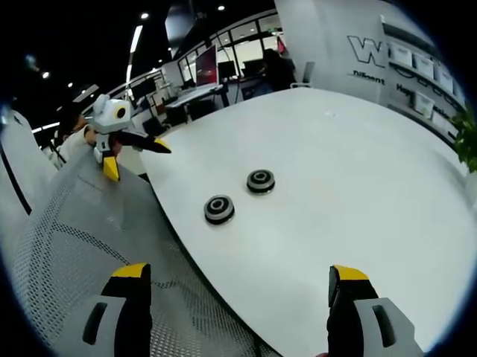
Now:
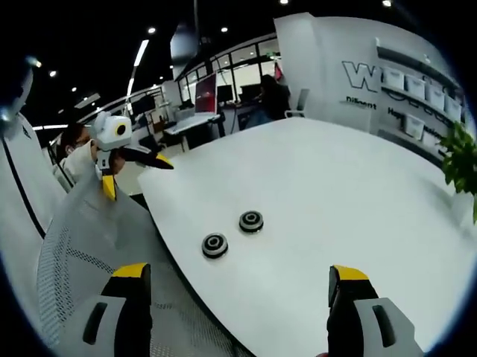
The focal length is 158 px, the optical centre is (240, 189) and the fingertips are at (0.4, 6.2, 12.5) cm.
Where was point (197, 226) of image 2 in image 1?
[199, 192]
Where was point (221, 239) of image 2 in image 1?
[226, 201]
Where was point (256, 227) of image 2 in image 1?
[266, 186]
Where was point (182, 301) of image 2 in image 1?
[184, 275]
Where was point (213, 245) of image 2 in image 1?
[217, 208]
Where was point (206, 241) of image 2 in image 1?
[209, 204]
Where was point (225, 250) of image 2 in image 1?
[231, 214]
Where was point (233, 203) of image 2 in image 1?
[239, 164]
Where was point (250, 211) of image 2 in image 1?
[258, 170]
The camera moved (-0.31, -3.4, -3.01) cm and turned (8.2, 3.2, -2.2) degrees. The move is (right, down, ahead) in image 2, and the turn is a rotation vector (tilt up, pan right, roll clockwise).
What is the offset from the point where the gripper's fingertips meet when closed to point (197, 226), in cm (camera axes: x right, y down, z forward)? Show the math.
In image 1: (199, 192)
Lens distortion: too large to triangulate
Depth ≈ 30.0 cm
Right of the camera ≈ -8.7 cm
Down from the camera ≈ 7.4 cm
From the fingertips = (right, down, depth) - fingertips = (-8.7, 7.4, 30.0) - (0.4, 6.2, 12.5) = (-9.1, 1.2, 17.5) cm
Between the fingers? no
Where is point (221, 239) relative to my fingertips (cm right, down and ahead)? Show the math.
In image 1: (226, 201)
Lens distortion: too large to triangulate
Depth ≈ 24.8 cm
Right of the camera ≈ -3.1 cm
Down from the camera ≈ 8.3 cm
From the fingertips = (right, down, depth) - fingertips = (-3.1, 8.3, 24.8) - (0.4, 6.2, 12.5) = (-3.5, 2.1, 12.3) cm
Between the fingers? no
